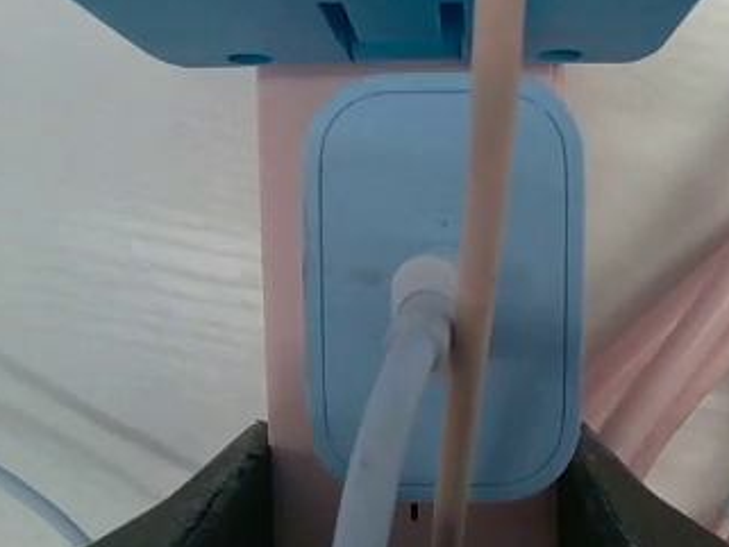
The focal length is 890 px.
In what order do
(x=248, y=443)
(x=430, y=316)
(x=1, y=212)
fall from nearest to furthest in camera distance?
1. (x=430, y=316)
2. (x=248, y=443)
3. (x=1, y=212)

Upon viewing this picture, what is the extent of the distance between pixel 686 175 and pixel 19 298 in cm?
13.4

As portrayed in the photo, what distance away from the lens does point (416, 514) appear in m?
0.121

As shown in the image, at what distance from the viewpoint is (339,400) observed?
105mm

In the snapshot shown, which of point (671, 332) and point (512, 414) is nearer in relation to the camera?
point (512, 414)

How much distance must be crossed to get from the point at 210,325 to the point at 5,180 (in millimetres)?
48

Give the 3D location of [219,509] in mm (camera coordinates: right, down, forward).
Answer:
(-17, 28, 106)

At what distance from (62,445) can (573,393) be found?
0.128 meters

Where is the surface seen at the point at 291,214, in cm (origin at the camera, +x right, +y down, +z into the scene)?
(-1.0, -0.8, 12.2)

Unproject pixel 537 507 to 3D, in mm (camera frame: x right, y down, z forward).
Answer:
(24, 33, 123)

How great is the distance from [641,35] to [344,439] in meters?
0.059

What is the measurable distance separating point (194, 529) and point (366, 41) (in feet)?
0.198

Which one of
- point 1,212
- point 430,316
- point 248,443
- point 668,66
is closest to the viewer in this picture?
point 430,316

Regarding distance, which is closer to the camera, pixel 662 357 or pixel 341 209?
pixel 341 209

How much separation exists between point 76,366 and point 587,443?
111 millimetres

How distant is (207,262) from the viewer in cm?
18.0

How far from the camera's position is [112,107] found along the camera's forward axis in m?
0.175

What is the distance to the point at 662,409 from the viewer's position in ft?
0.522

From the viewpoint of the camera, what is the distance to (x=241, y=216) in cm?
17.7

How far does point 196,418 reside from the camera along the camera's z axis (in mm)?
188

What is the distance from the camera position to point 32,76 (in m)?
0.176

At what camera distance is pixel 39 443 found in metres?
0.194

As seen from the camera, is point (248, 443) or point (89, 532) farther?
point (89, 532)
